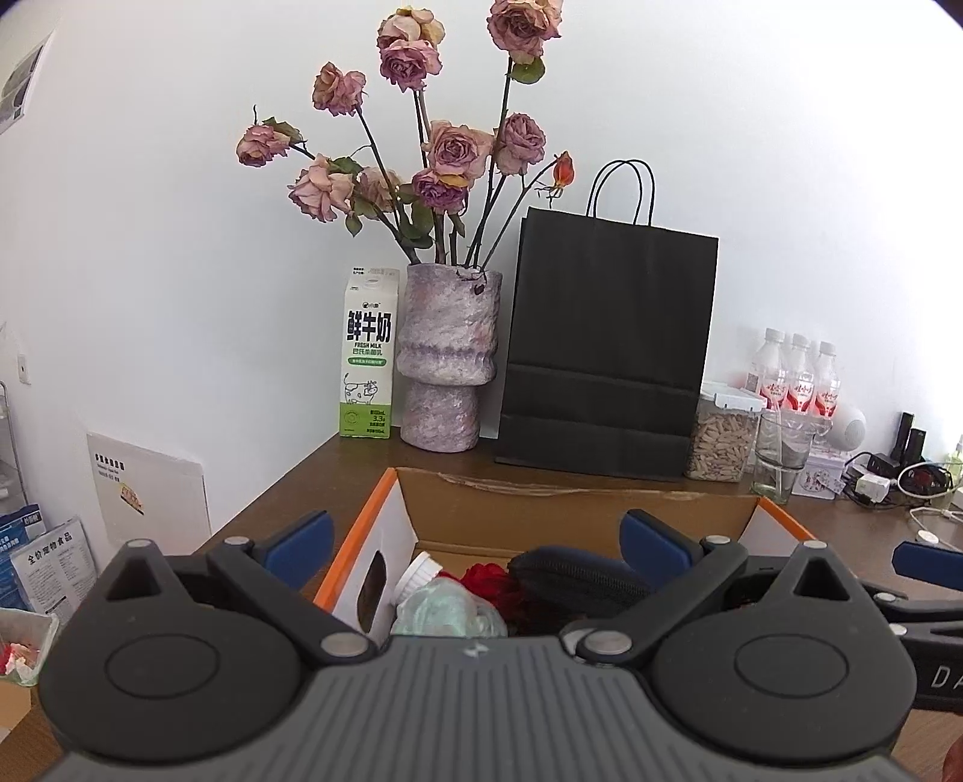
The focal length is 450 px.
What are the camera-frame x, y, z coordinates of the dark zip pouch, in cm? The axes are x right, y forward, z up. (4.6, 19.3, -7.8)
